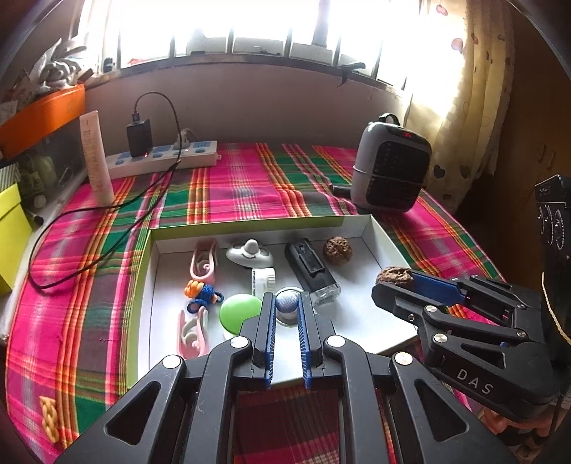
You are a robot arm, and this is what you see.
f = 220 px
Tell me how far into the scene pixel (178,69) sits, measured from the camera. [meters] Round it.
0.33 meters
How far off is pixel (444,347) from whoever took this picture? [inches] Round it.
3 inches
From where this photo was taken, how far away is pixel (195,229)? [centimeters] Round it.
19 centimeters
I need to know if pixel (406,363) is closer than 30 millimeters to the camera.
no
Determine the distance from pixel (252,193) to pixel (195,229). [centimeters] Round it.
13 centimeters
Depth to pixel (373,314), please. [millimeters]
186 millimeters
